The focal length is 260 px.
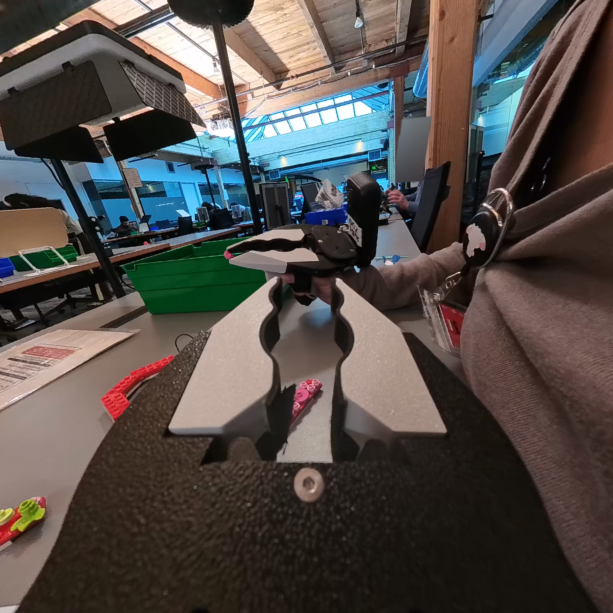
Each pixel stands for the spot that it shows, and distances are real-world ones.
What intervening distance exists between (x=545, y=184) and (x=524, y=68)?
20.857 ft

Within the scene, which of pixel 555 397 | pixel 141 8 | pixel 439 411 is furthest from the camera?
pixel 141 8

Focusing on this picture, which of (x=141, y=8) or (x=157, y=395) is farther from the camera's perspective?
(x=141, y=8)

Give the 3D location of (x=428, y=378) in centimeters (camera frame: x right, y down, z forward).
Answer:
(3.7, 2.2, 7.7)

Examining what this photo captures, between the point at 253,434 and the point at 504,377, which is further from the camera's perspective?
the point at 504,377

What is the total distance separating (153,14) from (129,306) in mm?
4122

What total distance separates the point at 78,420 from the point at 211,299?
9.73 inches

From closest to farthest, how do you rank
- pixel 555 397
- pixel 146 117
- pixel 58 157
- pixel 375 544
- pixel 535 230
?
pixel 375 544 → pixel 555 397 → pixel 535 230 → pixel 58 157 → pixel 146 117

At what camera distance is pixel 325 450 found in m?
0.182

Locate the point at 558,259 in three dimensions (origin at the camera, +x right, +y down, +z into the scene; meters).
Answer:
(0.120, -0.023, 0.123)

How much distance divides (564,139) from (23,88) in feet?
2.290

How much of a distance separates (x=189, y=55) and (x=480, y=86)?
5.051 meters

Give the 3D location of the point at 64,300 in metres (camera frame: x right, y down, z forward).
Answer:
(-3.356, -0.078, 3.569)

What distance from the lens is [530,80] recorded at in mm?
183

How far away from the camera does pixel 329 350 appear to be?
0.300 meters

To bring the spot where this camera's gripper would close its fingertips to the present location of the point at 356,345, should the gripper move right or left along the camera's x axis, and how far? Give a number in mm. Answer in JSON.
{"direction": "right", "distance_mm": 17}

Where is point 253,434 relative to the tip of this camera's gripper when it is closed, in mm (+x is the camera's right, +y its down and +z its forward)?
(-15, 50, -82)

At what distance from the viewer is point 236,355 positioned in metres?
0.084

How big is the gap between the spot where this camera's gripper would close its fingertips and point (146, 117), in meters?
0.689

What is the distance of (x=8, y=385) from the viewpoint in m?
0.328

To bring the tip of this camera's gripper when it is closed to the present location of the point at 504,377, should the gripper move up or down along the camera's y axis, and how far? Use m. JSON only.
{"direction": "down", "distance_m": 0.054}

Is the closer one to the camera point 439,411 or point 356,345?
point 439,411

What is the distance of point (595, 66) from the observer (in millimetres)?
129

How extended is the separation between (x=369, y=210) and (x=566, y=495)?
0.265 metres

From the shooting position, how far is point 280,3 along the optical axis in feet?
11.374

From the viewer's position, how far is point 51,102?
40.3 cm

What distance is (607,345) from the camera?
91 mm
